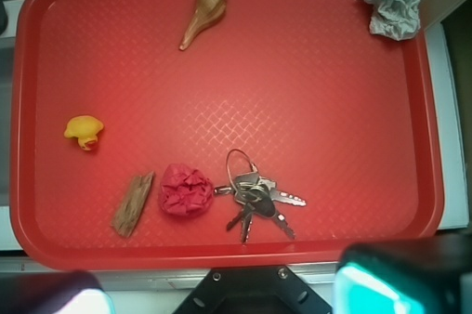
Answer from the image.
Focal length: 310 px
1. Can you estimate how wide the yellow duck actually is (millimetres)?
~30 mm.
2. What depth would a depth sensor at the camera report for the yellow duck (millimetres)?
~279 mm.
